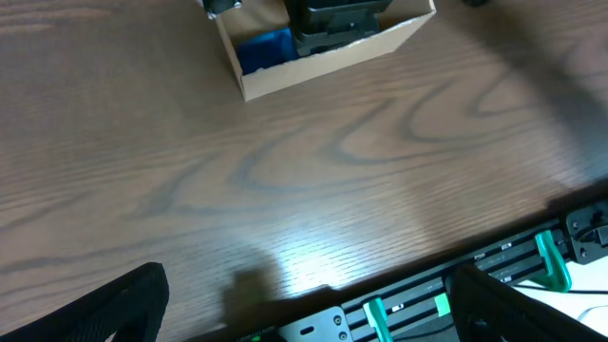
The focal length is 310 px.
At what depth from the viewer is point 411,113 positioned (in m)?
0.382

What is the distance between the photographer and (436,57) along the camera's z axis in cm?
38.7

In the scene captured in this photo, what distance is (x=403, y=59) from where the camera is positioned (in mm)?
381

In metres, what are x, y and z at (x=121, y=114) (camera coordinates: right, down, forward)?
(-0.203, -0.063, 0.336)

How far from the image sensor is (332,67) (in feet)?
1.137

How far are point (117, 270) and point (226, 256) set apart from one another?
0.118m

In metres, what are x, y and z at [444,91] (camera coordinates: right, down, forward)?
(0.174, -0.101, 0.388)

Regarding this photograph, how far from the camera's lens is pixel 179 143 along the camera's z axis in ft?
1.131

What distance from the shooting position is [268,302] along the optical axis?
357 mm

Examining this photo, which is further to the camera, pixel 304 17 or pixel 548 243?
pixel 548 243

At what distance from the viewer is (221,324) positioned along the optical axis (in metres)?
0.350

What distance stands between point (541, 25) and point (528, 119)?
0.418ft

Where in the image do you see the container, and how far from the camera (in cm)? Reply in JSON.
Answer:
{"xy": [332, 52], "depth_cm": 28.4}

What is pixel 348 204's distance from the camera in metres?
0.371

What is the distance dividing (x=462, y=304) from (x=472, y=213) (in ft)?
1.142

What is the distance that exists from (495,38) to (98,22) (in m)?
0.478

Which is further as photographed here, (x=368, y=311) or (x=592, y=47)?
(x=592, y=47)

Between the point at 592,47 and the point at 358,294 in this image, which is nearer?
the point at 358,294
